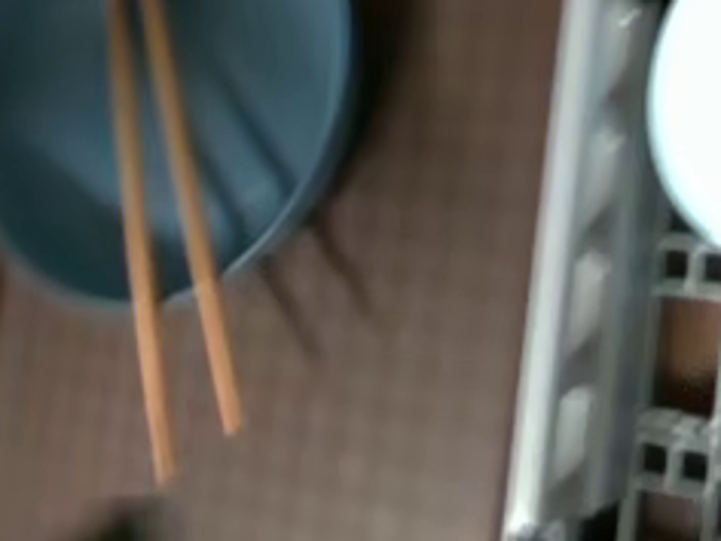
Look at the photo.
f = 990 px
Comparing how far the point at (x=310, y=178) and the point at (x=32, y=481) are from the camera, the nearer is the point at (x=310, y=178).
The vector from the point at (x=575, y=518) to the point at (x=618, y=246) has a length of 83 mm.
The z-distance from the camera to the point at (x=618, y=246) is 303 mm.
